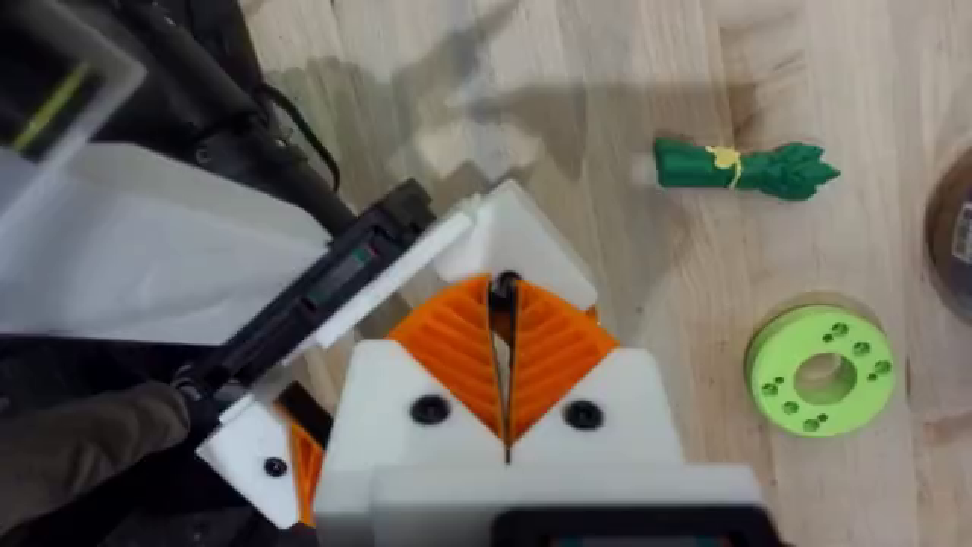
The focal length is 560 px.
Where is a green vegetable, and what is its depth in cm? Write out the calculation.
Position in the image: (746, 167)
Edge pixels: (656, 165), (841, 172)
Span in pixels = √((841 − 656)² + (172 − 165)²) = 185 px
True span ≈ 10.2 cm
Depth = focal length × true span ÷ span in pixels = 560 × 10.2 ÷ 185 = 30.9 cm
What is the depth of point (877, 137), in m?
0.337
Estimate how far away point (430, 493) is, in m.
0.097
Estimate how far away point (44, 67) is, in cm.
9.8
